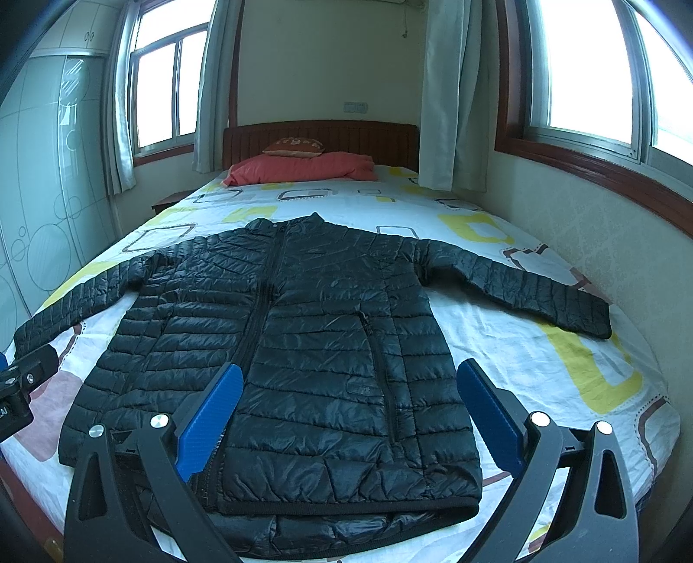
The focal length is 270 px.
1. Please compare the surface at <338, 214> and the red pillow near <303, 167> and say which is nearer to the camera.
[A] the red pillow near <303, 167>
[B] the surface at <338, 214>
[B]
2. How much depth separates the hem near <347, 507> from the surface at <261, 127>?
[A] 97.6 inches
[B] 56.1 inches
[B]
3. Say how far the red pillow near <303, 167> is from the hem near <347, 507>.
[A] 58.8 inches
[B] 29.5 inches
[A]
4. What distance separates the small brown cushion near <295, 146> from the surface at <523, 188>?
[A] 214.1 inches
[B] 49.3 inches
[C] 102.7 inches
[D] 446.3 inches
[B]
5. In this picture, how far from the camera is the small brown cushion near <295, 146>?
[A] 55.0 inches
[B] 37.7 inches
[A]
